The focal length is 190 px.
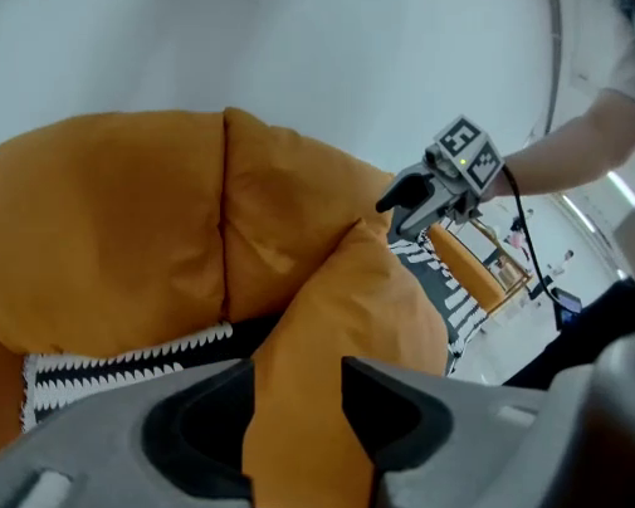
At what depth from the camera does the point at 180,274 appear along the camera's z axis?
0.233 meters

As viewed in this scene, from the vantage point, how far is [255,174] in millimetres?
294

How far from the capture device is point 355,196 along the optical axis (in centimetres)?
41.1

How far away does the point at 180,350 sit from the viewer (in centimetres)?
25.8

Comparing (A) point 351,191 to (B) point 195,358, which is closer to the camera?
(B) point 195,358

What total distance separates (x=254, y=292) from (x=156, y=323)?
17.5 centimetres

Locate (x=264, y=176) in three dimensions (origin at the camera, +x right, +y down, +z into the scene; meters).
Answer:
(-0.086, -0.130, 0.300)

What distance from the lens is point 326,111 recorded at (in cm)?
45.1

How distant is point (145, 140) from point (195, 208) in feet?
0.387

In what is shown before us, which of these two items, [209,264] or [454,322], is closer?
[209,264]

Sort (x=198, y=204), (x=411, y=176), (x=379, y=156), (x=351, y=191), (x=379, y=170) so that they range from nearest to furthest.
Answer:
(x=198, y=204) < (x=411, y=176) < (x=351, y=191) < (x=379, y=170) < (x=379, y=156)

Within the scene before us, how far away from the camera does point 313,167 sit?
34.2 cm

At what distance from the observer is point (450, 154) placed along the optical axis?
0.252 meters

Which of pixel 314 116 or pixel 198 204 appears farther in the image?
pixel 314 116

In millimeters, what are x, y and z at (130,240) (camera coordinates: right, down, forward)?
(-238, -23, 180)

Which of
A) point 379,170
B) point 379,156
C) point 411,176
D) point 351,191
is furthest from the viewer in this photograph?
point 379,156

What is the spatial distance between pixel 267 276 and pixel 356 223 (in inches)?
8.81

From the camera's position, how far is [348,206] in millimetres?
403

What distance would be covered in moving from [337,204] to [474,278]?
0.946 meters

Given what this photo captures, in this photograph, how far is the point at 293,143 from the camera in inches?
12.51

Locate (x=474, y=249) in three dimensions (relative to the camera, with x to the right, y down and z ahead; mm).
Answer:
(1422, -65, 1478)

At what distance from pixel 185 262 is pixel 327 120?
1.631ft

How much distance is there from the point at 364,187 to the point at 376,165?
0.341 metres
